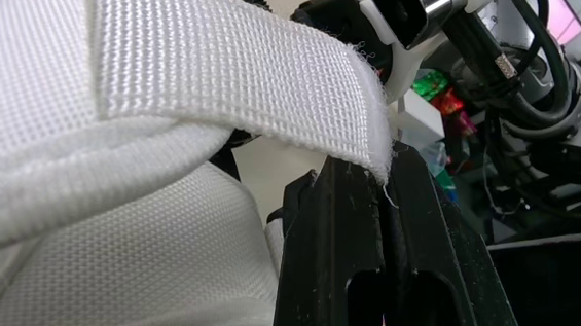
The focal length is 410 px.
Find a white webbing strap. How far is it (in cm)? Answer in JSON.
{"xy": [183, 51], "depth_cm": 6.3}
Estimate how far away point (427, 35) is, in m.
0.13
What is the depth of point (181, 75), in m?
0.06
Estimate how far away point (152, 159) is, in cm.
5.9
